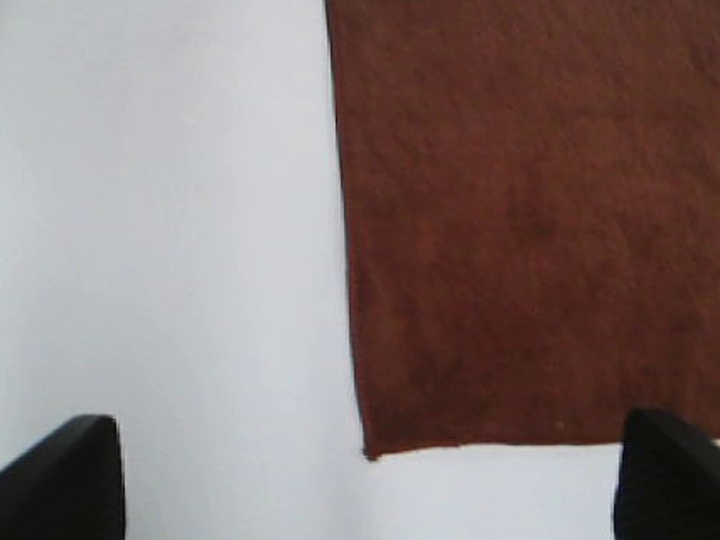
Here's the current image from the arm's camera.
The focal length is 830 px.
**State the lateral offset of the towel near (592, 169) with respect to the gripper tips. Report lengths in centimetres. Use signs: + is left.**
-12.4

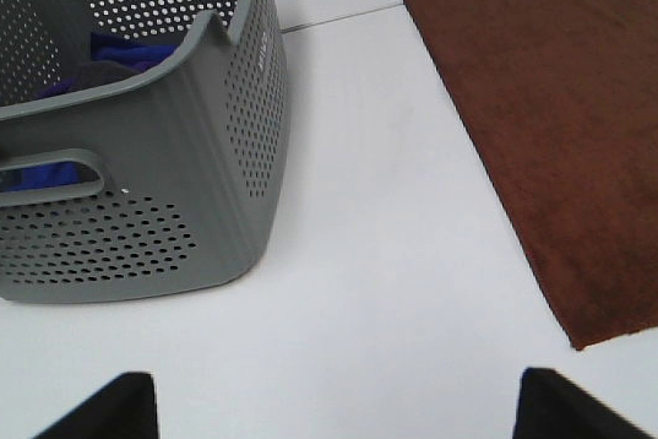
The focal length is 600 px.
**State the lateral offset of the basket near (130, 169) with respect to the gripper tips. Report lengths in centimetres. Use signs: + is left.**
+12.1

